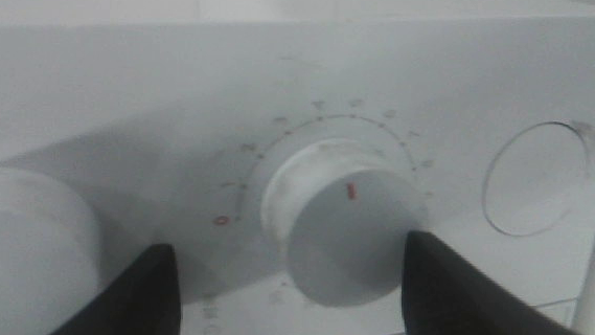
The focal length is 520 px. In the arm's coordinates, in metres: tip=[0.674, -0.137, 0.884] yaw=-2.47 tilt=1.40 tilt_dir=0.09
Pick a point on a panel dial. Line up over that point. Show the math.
Panel dial: pixel (345, 235)
Where the gripper would land: (320, 277)
Offset right in the picture ~ 0.011 m
Offset up in the picture ~ 0.009 m
Picture right, in the arm's axes = (cos(yaw), sin(yaw)) = (cos(-2.47), sin(-2.47)) = (-0.783, -0.622)
Picture up, in the arm's axes = (-sin(yaw), cos(yaw)) = (0.622, -0.783)
Move = offset right * picture right + offset up * picture up = 0.011 * (-0.783, -0.622) + 0.009 * (0.622, -0.783) = (-0.003, -0.014) m
Goal = tip + move = (0.674, -0.137) + (-0.003, -0.014) = (0.671, -0.151) m
Length of the move = sqrt((-0.003)**2 + (-0.014)**2) = 0.014 m
Lined up before moving (within 0.02 m)? 0.014 < 0.02, so yes
